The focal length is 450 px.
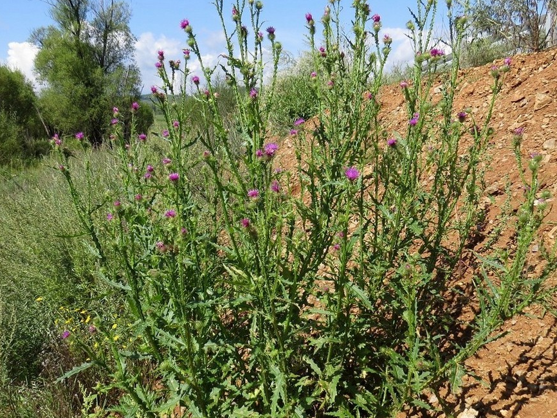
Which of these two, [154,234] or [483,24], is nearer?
[154,234]

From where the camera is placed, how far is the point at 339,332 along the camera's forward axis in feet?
6.05

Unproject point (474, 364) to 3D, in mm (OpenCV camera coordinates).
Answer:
(894, 714, 2033)

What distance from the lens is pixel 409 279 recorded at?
1.67 meters

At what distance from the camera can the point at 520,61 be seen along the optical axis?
415cm

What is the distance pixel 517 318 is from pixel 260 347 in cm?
128

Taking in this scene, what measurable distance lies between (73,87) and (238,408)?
20.6m

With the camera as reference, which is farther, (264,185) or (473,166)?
(473,166)

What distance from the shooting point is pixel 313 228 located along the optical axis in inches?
74.9

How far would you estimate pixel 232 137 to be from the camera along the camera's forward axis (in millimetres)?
5494

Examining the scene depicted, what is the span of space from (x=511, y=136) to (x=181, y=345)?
2.87 m

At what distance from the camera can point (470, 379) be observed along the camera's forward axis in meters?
1.98

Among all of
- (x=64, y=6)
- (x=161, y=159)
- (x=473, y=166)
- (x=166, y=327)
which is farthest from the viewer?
(x=64, y=6)

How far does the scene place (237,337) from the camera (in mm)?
1907

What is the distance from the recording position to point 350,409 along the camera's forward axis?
2.04 m

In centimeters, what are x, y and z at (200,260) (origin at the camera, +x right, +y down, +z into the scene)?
(-35, 24, 200)

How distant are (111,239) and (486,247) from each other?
1911 millimetres

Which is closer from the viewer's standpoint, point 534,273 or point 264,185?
point 264,185

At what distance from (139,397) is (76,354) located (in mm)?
1344

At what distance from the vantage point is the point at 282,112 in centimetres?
752

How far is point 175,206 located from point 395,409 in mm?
1205

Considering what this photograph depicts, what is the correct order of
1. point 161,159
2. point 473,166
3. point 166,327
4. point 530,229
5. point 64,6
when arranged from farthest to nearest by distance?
1. point 64,6
2. point 161,159
3. point 473,166
4. point 166,327
5. point 530,229

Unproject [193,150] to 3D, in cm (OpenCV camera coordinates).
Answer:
(-69, -47, 361)
